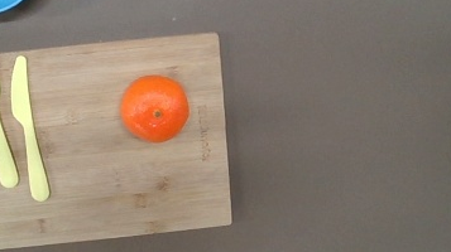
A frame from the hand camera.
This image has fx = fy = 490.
Would the gripper need to open less wide for the cutting board seen at (120, 185) than for the orange seen at (154, 110)? Answer: No
If a slot were just wide enough for the cutting board seen at (120, 185) to pass through, could the orange seen at (154, 110) pass through it too? Answer: Yes
